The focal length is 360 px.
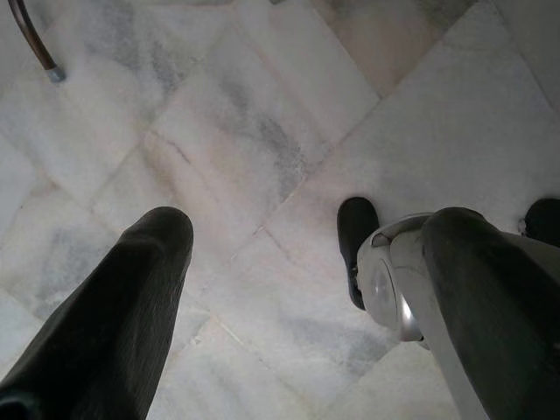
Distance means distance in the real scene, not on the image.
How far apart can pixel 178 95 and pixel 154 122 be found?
0.064 metres

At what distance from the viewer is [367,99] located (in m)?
0.584

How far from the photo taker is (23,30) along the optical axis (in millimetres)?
570

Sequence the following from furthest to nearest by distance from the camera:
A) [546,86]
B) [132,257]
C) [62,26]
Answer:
[62,26] → [546,86] → [132,257]

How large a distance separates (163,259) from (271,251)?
55.6 cm

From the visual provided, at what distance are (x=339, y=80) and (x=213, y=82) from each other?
221mm

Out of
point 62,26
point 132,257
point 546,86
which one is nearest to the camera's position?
point 132,257

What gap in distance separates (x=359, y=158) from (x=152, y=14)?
44.9 centimetres

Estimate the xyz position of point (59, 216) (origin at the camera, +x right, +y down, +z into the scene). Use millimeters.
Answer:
(-428, 16, 668)

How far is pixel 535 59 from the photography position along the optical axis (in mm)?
555

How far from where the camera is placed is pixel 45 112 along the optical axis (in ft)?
2.167

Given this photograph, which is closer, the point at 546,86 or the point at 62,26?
the point at 546,86

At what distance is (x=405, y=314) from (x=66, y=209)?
2.142ft

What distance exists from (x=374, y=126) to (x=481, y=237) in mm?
538

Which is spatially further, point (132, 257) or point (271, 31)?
point (271, 31)

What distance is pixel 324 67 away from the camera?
0.595 meters

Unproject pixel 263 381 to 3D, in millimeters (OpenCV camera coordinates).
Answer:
(-36, 322, 651)

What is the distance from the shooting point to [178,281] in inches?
3.51

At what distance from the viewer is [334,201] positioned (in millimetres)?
606

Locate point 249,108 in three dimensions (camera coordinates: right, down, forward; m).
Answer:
(-0.057, -0.172, 0.608)

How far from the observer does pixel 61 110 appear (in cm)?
65.5

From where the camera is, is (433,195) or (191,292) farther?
(191,292)

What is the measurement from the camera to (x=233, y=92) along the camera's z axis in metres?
0.617
